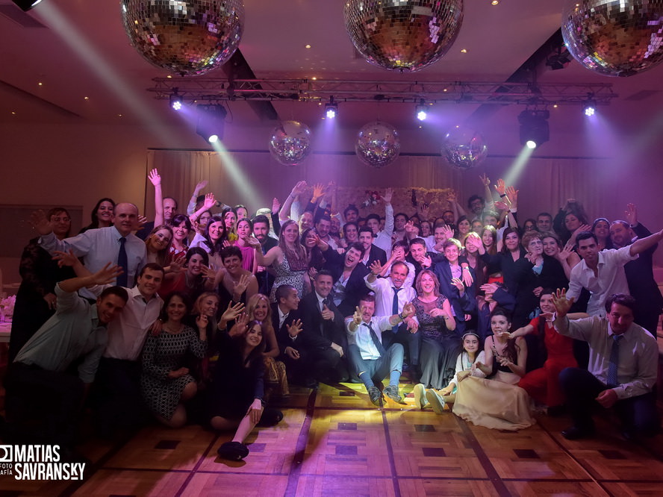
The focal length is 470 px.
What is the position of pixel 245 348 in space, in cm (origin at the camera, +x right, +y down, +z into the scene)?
(-64, 74, 352)

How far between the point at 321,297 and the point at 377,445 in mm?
1639

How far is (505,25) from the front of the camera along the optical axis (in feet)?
14.7

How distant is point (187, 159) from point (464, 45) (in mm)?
5971

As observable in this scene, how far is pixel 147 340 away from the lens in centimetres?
346

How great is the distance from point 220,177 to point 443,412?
6.75 meters

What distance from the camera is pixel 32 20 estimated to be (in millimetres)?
4642

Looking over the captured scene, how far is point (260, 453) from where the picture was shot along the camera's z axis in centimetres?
308

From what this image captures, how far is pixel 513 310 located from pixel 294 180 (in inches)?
223

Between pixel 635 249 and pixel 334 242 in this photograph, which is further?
pixel 334 242

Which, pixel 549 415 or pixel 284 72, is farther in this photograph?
pixel 284 72

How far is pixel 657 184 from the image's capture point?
29.1 feet

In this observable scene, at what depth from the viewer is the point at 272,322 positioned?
4324mm

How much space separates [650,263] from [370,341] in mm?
2593

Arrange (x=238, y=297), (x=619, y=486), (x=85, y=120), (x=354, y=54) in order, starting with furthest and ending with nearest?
(x=85, y=120), (x=354, y=54), (x=238, y=297), (x=619, y=486)

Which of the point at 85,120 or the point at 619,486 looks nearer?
the point at 619,486

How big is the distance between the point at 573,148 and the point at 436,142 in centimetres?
266

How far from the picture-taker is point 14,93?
23.6ft

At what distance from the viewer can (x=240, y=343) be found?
11.5 feet

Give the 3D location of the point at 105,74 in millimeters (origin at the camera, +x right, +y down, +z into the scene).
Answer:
(-2906, -2245, 6150)

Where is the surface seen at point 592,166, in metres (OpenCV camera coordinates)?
(5.03, -1.58, 8.97)

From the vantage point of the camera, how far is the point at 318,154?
917 centimetres

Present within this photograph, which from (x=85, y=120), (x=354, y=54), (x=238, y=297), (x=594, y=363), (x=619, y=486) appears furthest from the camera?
(x=85, y=120)
